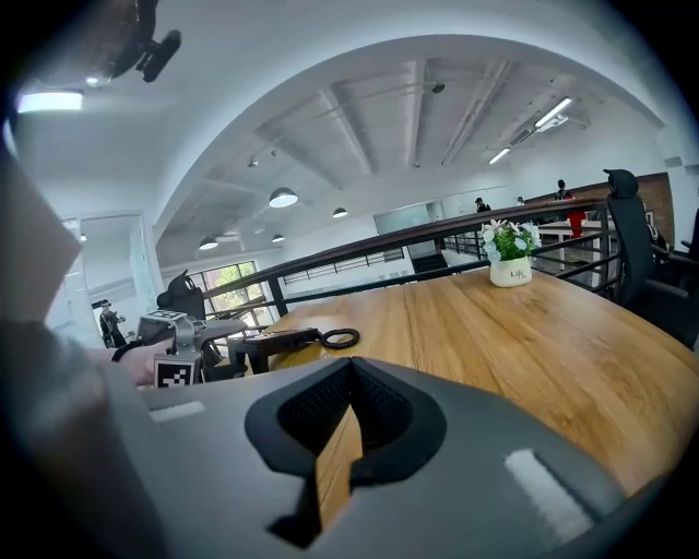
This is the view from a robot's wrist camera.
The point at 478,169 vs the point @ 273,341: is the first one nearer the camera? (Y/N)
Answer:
N.
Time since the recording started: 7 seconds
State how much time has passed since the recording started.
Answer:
7 seconds have passed since the recording started.
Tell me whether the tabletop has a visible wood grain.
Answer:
Yes, the tabletop has a visible wood grain.
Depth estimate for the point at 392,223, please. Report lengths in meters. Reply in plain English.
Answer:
5.71 metres, roughly.
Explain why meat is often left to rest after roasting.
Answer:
Resting lets the juices settle back through the meat, so less runs out when it is carved.
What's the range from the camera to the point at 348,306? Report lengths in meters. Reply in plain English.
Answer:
I'd estimate 0.63 metres.
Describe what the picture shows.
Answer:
A gripper is held over a wooden table with a small pot of flowers on it, beside a dark railing in a bright room with white walls and a beamed ceiling.
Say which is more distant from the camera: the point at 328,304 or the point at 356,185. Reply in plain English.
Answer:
the point at 356,185
